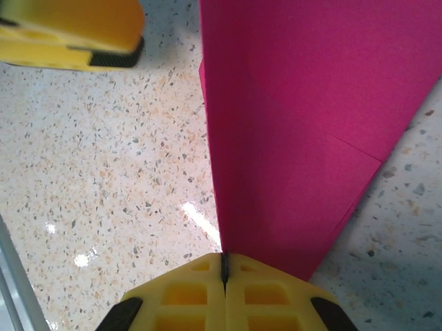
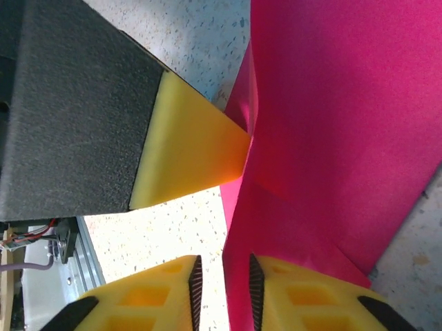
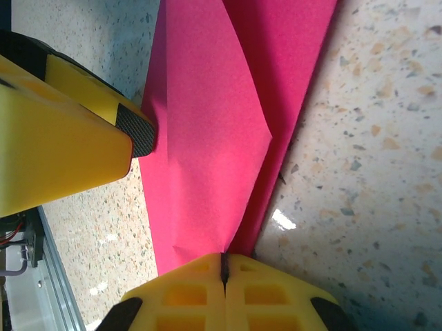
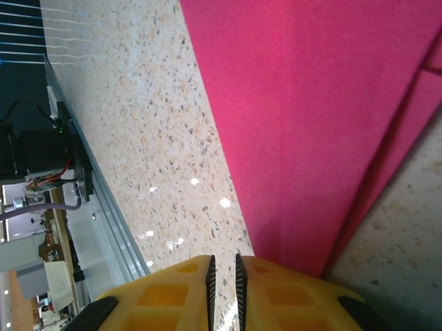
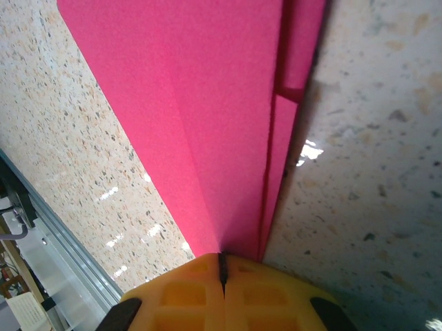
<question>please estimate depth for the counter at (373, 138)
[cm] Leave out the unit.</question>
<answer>4.7</answer>
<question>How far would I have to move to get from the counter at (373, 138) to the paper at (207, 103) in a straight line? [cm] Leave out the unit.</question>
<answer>3.5</answer>
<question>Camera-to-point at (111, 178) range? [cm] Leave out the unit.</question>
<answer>13.3</answer>
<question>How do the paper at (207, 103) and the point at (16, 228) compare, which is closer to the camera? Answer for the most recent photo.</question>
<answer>paper at (207, 103)</answer>
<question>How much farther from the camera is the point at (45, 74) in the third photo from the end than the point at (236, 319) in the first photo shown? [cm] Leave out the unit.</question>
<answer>7.1</answer>
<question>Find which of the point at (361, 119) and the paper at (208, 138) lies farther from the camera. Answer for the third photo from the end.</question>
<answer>paper at (208, 138)</answer>
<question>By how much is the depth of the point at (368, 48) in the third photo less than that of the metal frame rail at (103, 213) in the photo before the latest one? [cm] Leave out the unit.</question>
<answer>27.3</answer>
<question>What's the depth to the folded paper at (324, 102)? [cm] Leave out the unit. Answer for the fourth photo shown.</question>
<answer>6.4</answer>
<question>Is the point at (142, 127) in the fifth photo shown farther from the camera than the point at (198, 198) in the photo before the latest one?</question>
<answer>No</answer>
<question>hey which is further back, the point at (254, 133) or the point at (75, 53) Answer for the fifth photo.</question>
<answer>point at (75, 53)</answer>
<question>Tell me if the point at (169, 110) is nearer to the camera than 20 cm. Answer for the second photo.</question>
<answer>Yes</answer>
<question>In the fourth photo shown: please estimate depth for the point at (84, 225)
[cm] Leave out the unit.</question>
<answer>50.3</answer>
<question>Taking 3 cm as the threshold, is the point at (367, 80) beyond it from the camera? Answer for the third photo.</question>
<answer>Yes</answer>
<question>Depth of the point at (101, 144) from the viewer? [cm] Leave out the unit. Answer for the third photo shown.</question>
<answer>8.4</answer>
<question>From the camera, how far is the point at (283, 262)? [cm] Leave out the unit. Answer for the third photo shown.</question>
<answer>8.2</answer>
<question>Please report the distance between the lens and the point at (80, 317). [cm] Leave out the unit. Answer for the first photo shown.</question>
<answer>16.0</answer>
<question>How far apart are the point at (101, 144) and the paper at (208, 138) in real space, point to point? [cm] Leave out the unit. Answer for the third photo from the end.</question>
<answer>3.4</answer>
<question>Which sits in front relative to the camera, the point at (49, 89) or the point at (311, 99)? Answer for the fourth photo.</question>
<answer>point at (311, 99)</answer>
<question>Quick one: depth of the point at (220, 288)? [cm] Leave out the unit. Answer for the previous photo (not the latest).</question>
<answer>12.6</answer>
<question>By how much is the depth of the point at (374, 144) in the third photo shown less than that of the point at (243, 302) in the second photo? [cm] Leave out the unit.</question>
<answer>6.1</answer>
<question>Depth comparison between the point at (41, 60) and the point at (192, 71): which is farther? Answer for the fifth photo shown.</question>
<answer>point at (41, 60)</answer>
